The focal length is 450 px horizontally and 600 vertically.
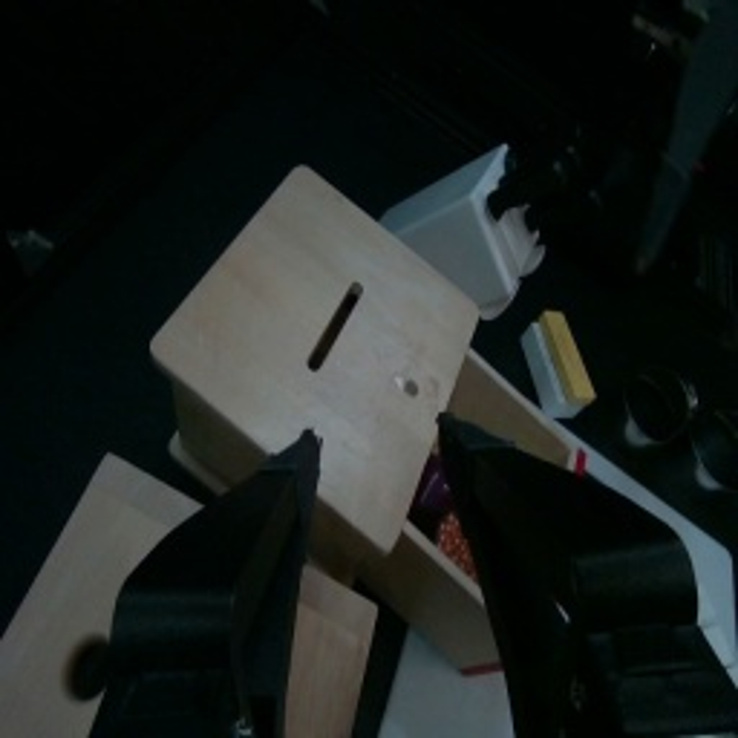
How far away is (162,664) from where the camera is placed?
2.72 inches

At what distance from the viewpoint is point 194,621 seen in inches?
2.75

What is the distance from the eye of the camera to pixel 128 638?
0.07 m

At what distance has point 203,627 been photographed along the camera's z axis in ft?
0.23

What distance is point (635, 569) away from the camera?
2.83 inches

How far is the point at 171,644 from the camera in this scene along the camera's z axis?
0.07 m
